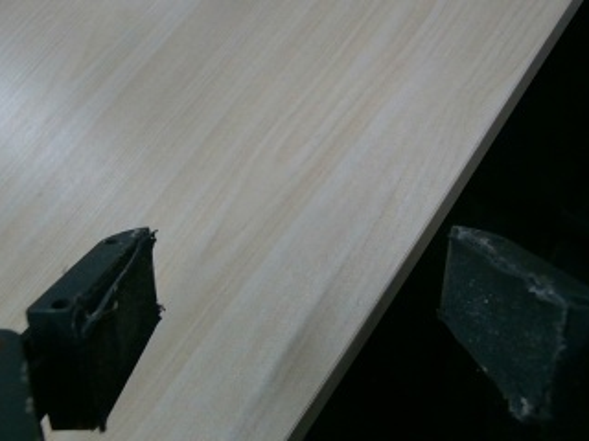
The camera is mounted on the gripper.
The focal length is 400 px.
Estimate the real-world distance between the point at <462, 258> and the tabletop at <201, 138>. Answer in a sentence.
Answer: The segment joining the point at <462, 258> and the tabletop at <201, 138> has a length of 0.137 m.
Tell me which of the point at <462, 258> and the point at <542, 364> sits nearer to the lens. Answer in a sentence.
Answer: For the point at <462, 258> versus the point at <542, 364>, closer to the camera is the point at <542, 364>.
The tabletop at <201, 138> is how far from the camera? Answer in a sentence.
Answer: The distance between the lens and the tabletop at <201, 138> is 0.190 m.
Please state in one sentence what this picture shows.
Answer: The picture shows a pale wood-grain surface with a straight edge, viewed between the two dark jaws of a gripper.
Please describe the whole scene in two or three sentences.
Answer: A light wood-grain tabletop fills most of the view, and its edge runs diagonally from the upper right to the bottom of the picture. Beyond that edge, the area is almost entirely black. Two dark, worn gripper jaws extend into view at the lower left and lower right, with nothing held between them.
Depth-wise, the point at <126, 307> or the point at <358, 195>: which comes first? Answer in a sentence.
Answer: Of the two, the point at <126, 307> and the point at <358, 195>, the one nearest the camera is the point at <126, 307>.
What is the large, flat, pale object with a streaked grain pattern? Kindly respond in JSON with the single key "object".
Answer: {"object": "tabletop"}
